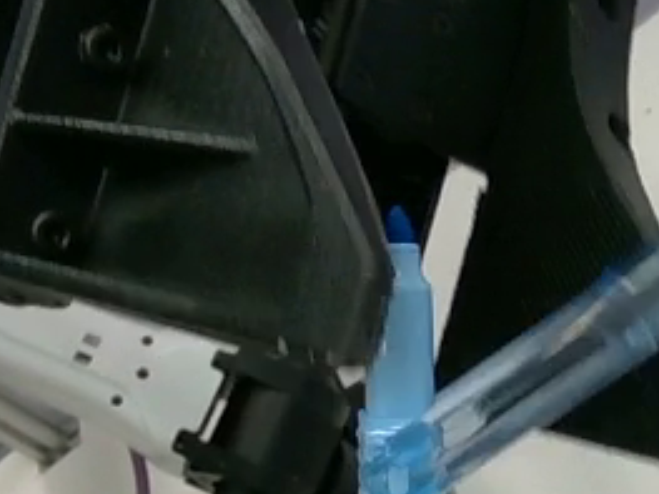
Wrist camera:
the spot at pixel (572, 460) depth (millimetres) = 527
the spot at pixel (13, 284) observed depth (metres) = 0.15
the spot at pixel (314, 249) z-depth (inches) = 4
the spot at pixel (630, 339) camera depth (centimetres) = 14
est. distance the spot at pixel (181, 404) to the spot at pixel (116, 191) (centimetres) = 36
